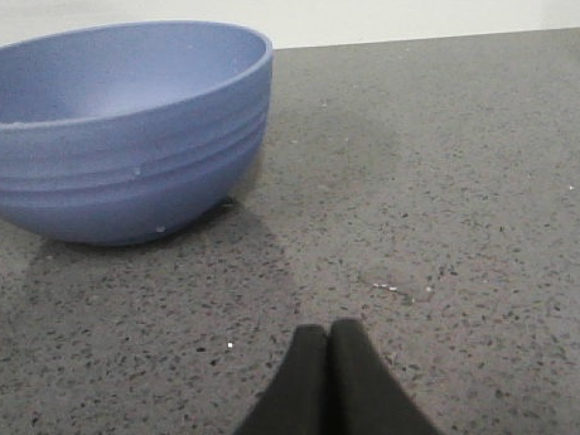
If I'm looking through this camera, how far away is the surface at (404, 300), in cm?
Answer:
22.8
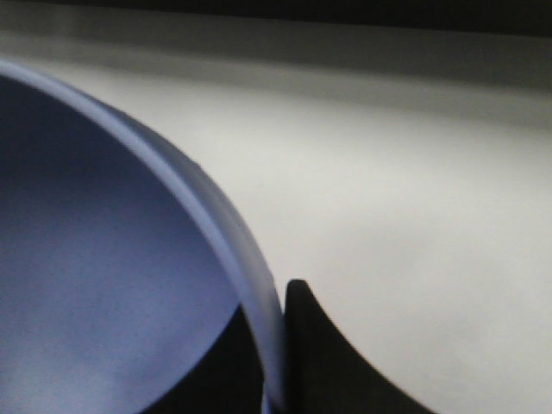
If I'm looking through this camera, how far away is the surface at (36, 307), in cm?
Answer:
15.7
